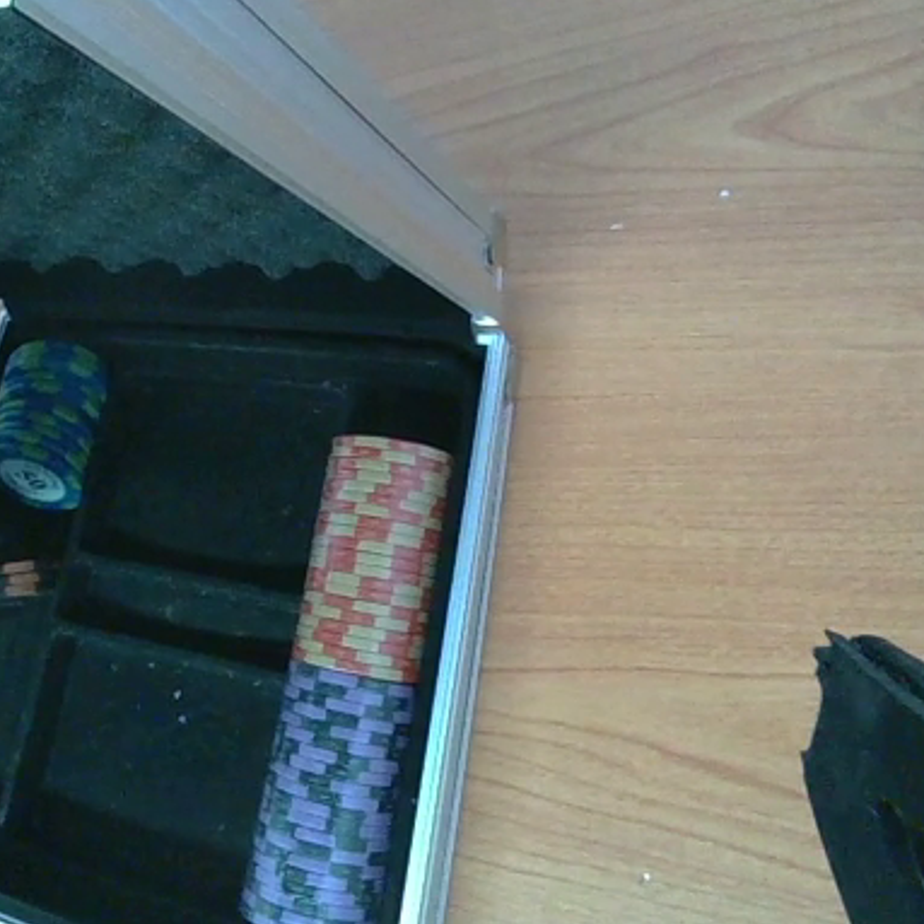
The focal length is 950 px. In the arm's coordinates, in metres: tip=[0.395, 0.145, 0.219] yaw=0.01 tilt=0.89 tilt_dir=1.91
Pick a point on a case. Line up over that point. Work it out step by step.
Case: at (18, 59)
Going straight down, the gripper lands at: (630, 719)
Offset right in the picture ≈ -0.072 m
Offset up in the picture ≈ 0.109 m
Picture right, in the arm's axes = (cos(yaw), sin(yaw)) = (cos(0.01), sin(0.01)) = (1.000, 0.010)
Picture up, in the arm's axes = (-sin(yaw), cos(yaw)) = (-0.010, 1.000)
Move = offset right × picture right + offset up × picture up = -0.072 × (1.000, 0.010) + 0.109 × (-0.010, 1.000) = (-0.073, 0.108) m
Goal = tip + move = (0.395, 0.145) + (-0.073, 0.108) = (0.322, 0.253) m
Distance to move = √((-0.073)² + 0.108²) = 0.130 m
Lined up already (within 0.02 m)? 0.130 ≥ 0.02, so no
